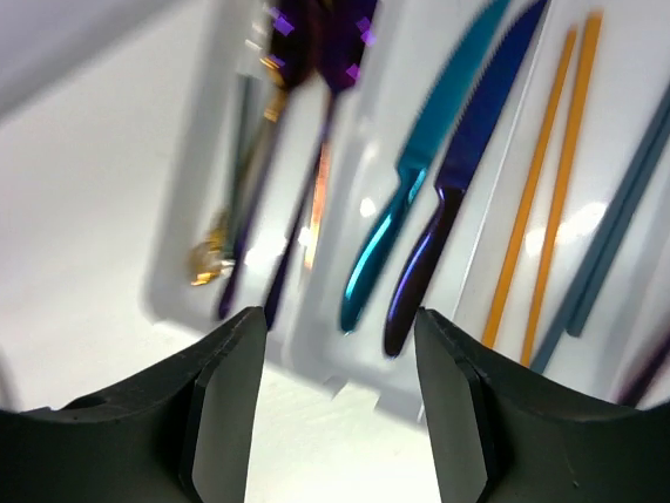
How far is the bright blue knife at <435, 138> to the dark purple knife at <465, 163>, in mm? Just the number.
22

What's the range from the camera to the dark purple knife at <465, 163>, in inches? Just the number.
10.0

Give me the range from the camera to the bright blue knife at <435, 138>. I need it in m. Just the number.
0.258

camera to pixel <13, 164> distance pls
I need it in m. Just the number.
0.369

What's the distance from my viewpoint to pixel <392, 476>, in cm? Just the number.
27.8

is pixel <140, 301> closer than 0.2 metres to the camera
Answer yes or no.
No

